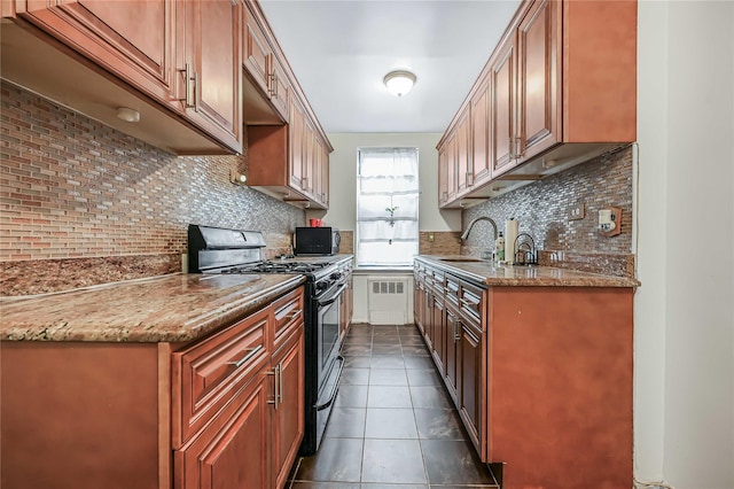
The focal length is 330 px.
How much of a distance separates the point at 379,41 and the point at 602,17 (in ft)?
4.92

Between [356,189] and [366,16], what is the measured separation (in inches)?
95.3

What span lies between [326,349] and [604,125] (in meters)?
1.78

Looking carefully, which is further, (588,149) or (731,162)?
(588,149)

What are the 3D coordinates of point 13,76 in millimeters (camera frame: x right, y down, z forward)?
(-973, -462, 904)

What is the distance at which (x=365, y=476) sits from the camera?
60.8 inches

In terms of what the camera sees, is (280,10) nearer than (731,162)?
No

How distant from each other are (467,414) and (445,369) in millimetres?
549

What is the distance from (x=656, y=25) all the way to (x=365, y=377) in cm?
269

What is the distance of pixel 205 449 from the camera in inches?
29.8

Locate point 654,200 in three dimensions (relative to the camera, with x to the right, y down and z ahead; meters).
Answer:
(1.26, -0.19, 1.44)

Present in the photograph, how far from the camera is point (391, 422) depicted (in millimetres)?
1989

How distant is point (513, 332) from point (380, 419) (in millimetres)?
1057

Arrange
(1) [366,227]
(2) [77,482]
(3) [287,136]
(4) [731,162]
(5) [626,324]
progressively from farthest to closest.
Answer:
(1) [366,227] > (3) [287,136] > (5) [626,324] > (4) [731,162] > (2) [77,482]

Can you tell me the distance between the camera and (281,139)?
2.52 meters

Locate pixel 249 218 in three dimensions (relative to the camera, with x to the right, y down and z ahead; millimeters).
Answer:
(-942, -207, 2633)

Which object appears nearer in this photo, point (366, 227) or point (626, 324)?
point (626, 324)

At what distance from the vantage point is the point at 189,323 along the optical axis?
69 centimetres

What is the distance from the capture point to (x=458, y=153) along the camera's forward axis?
129 inches

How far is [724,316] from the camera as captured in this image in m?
1.20

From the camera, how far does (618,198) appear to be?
1.55 meters

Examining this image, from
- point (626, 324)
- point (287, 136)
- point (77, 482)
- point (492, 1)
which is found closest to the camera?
point (77, 482)

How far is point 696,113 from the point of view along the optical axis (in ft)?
4.31
